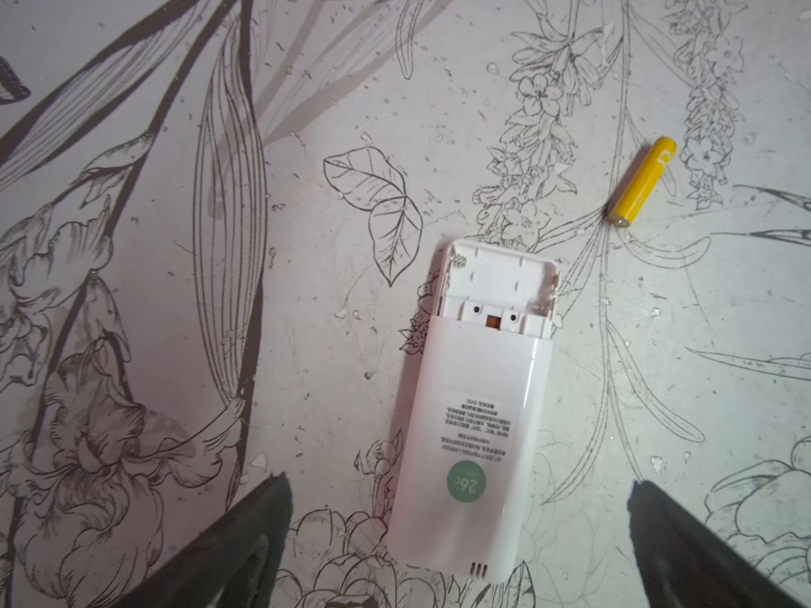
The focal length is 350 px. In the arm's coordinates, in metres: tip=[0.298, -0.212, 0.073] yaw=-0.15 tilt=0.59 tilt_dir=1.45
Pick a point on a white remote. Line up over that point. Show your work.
White remote: pixel (475, 408)
Spot straight below the gripper: (456, 451)
Gap right in the image ≈ 0.008 m
Gap up in the image ≈ 0.016 m
Image right, in the arm's axes = (cos(yaw), sin(yaw)) = (cos(-0.15), sin(-0.15)) = (0.989, -0.149)
Image up, in the arm's axes = (-sin(yaw), cos(yaw)) = (0.149, 0.989)
Move = gap right × image right + gap up × image up = 0.008 × (0.989, -0.149) + 0.016 × (0.149, 0.989) = (0.010, 0.015) m
Goal = tip + move = (0.298, -0.212) + (0.010, 0.015) = (0.308, -0.197) m
Length of the move = √(0.010² + 0.015²) = 0.018 m
Lined up to begin with (within 0.02 m)? 0.018 < 0.02, so yes
